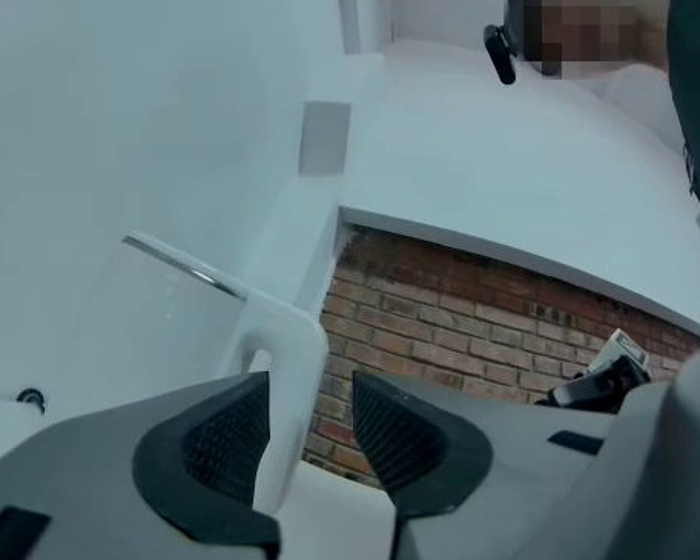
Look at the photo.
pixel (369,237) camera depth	31.5 in.
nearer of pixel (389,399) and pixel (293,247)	Pixel (389,399).
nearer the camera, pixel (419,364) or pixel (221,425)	Pixel (221,425).
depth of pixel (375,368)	25.6 in.
